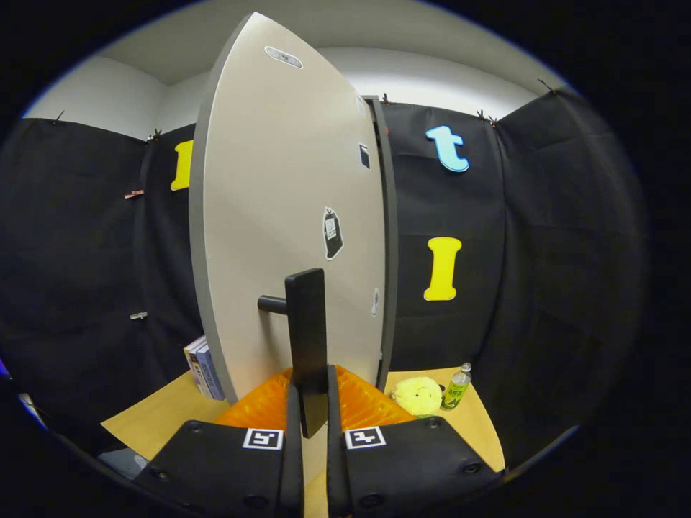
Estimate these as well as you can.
Question: Where in the image do you see the dark handle, and how far from the camera (in centimetres)?
Answer: (306,338), 11.3 cm

Question: How far away from the viewer does the surface at (306,383) sit? In centimetres, please.
Answer: 10.9

Question: Find a bottle and give the pixel.
Answer: (457,387)

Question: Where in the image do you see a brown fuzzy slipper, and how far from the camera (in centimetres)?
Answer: Not in frame

Question: Any idea how far the surface at (440,177) is from the surface at (465,237)? In centimetres, please.
Answer: 26.7

Question: Please report the distance between the lens and the yellow plush toy. In centimetres, please.
Answer: 49.4

